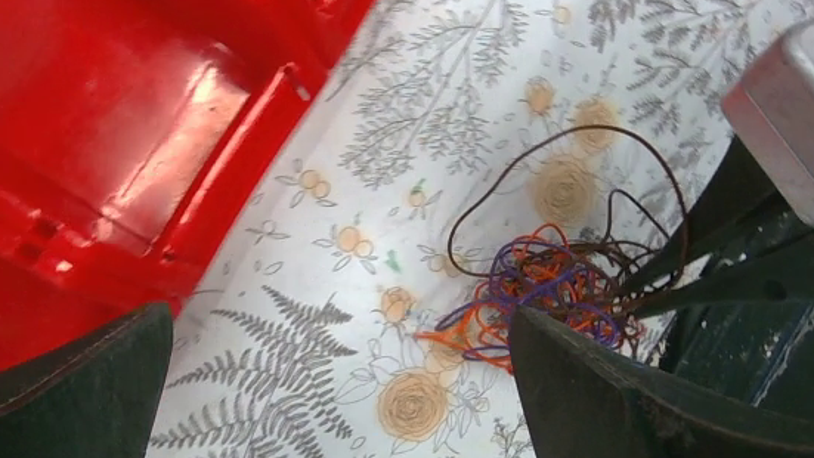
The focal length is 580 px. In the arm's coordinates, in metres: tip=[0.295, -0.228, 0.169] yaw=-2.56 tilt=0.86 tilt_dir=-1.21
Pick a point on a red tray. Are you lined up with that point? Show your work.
Red tray: pixel (107, 55)
Spot straight below the gripper: (273, 273)
Offset right in the image ≈ -0.077 m
Offset up in the image ≈ 0.102 m
Image right, in the arm's axes = (cos(yaw), sin(yaw)) = (cos(-2.56), sin(-2.56)) = (-0.836, -0.549)
Image up, in the arm's axes = (-sin(yaw), cos(yaw)) = (0.549, -0.836)
Move = offset right × image right + offset up × image up = -0.077 × (-0.836, -0.549) + 0.102 × (0.549, -0.836) = (0.120, -0.043) m
Target = tip + move = (0.295, -0.228) + (0.120, -0.043) = (0.415, -0.271) m
Length of the move = √(0.120² + (-0.043)²) = 0.127 m
Lined up (within 0.02 m)? 0.127 ≥ 0.02, so no
